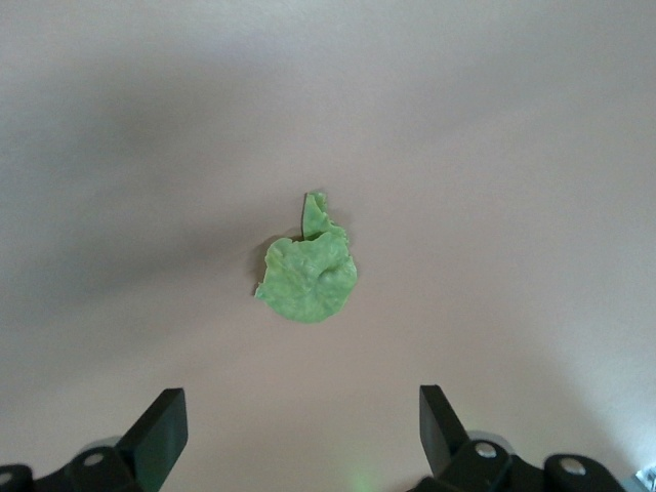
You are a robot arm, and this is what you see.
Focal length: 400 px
Prompt: Work out how far pixel (135, 201) is from the camera's viewpoint. Tell me briefly.
Response: 317 mm, roughly.

Prompt: Who's closer to the camera, pixel (577, 386) or pixel (207, 407)? Tell me briefly.
Response: It's pixel (207, 407).

Prompt: Is the distance from the camera to pixel (189, 460) smaller than the distance from the camera to pixel (425, 393)? True or false?
Response: false

Prompt: Could you estimate how far pixel (457, 298) is from the camera? Tell me briefly.
Response: The camera is 437 mm from pixel (457, 298).

